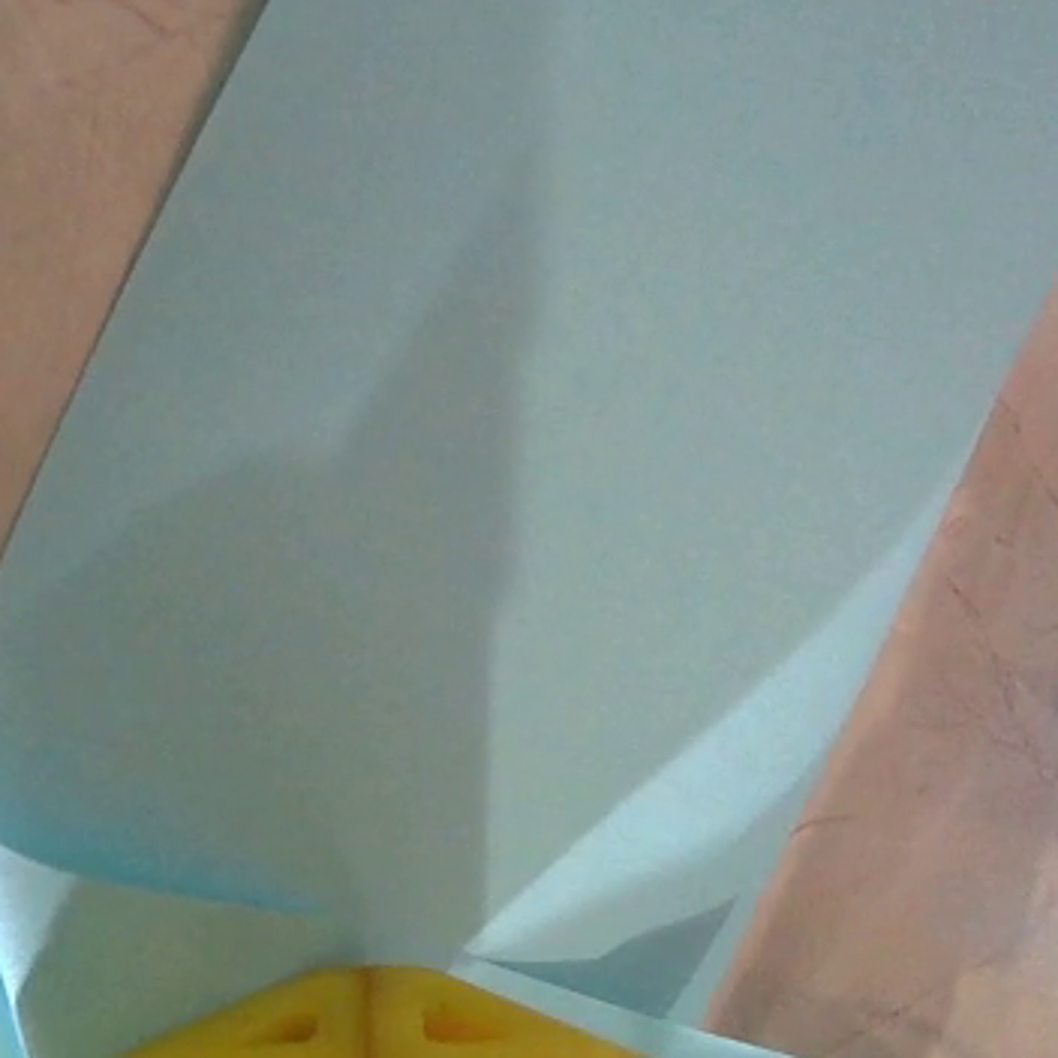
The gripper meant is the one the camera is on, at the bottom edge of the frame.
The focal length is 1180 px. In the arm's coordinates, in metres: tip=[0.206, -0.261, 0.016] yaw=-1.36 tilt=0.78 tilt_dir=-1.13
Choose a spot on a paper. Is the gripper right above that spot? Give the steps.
Paper: at (590, 284)
Going straight down, the gripper lands at: (344, 1019)
Offset right in the picture: about 0.025 m
Offset up in the picture: about 0.057 m
Picture right, in the arm's axes = (cos(yaw), sin(yaw)) = (cos(-1.36), sin(-1.36)) = (0.209, -0.978)
Picture up, in the arm's axes = (-sin(yaw), cos(yaw)) = (0.978, 0.209)
Move = offset right * picture right + offset up * picture up = 0.025 * (0.209, -0.978) + 0.057 * (0.978, 0.209) = (0.061, -0.013) m
Goal = tip + move = (0.206, -0.261) + (0.061, -0.013) = (0.267, -0.274) m
Length of the move = sqrt(0.061^2 + (-0.013)^2) = 0.062 m
Lined up (within 0.02 m)? 0.062 >= 0.02, so no
